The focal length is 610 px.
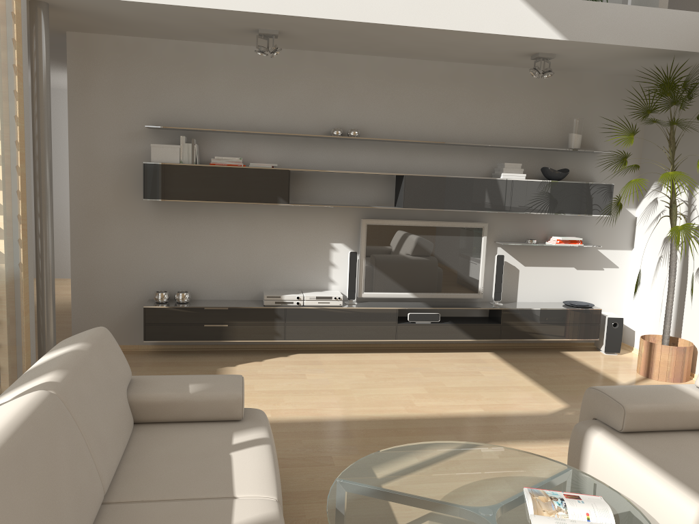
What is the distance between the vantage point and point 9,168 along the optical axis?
3.70 meters

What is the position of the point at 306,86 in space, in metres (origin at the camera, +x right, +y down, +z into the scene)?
(-0.38, -1.55, 5.37)

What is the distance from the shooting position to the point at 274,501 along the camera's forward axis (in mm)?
2200

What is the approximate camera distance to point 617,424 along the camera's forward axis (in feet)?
9.59

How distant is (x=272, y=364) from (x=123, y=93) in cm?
262

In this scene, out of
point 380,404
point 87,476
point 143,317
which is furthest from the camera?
point 143,317

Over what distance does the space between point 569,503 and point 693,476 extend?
63 centimetres

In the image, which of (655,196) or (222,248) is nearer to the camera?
(222,248)

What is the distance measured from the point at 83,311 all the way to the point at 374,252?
103 inches

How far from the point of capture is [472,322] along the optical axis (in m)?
5.69

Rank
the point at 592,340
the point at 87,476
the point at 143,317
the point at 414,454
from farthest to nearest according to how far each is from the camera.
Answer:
the point at 592,340
the point at 143,317
the point at 414,454
the point at 87,476

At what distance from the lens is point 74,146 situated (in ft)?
16.8

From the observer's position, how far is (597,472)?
9.27 ft

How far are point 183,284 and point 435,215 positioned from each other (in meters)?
2.42

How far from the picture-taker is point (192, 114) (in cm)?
523

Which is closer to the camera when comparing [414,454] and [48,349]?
[414,454]

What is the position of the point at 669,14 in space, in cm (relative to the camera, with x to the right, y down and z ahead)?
(249, -192, 469)

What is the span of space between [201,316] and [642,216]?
435cm

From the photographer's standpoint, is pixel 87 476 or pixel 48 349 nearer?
pixel 87 476

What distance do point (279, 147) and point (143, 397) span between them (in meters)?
3.13

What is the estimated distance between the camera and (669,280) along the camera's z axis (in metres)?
5.21

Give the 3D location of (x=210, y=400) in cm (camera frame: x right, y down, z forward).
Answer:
(-64, 64, 280)

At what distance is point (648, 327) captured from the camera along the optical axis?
5.87m
